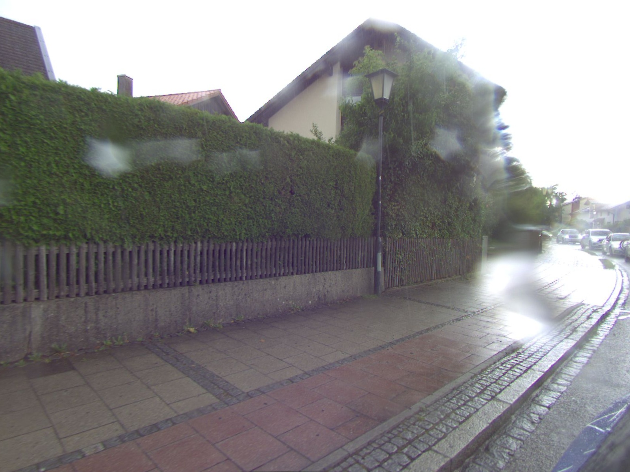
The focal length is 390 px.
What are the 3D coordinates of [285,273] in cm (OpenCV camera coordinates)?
(-46, 55, 599)

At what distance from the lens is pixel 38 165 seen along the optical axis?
349cm

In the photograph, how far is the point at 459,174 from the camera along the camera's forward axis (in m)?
10.3

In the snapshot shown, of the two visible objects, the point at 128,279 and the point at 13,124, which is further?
the point at 128,279

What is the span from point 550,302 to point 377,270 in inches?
135

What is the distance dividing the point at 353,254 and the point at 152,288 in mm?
3895

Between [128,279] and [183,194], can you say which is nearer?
[128,279]

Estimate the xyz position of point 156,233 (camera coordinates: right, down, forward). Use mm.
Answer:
(-1831, -29, 4402)

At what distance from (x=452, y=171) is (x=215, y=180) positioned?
680 cm

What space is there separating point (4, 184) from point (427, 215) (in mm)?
8401

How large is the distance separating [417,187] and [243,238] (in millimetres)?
4890

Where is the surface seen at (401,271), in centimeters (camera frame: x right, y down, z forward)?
(181, 71, 842)

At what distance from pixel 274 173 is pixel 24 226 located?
312 centimetres

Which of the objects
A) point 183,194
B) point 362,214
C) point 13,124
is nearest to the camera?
point 13,124

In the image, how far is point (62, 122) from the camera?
3648mm

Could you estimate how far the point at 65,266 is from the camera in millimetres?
3741

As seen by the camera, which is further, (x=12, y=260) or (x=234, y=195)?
(x=234, y=195)

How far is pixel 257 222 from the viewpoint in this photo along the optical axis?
539 centimetres

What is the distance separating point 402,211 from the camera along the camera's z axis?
8.37m

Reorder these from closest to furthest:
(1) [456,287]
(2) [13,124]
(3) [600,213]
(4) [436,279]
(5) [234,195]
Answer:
(2) [13,124] → (5) [234,195] → (1) [456,287] → (4) [436,279] → (3) [600,213]

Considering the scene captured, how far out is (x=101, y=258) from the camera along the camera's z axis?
3990 millimetres

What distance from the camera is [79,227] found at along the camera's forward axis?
12.4ft

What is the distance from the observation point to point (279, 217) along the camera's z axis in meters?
5.68
